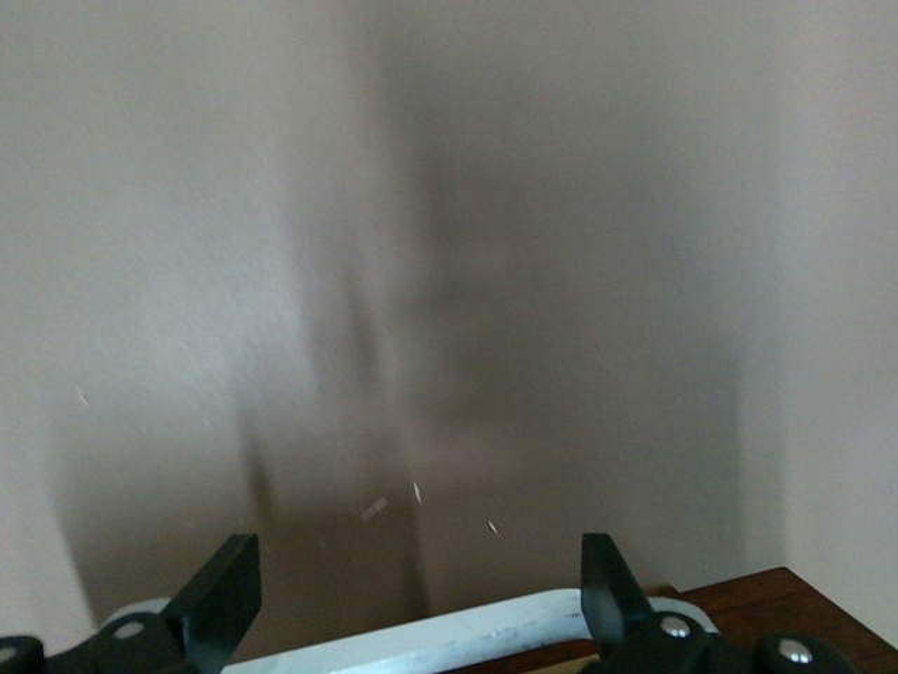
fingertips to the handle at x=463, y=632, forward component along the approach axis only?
0.6 in along the approach axis.
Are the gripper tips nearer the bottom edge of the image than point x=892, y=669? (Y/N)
N.
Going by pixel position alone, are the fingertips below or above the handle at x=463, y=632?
In the photo, the fingertips are above the handle at x=463, y=632.
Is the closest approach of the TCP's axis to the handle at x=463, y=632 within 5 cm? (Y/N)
Y
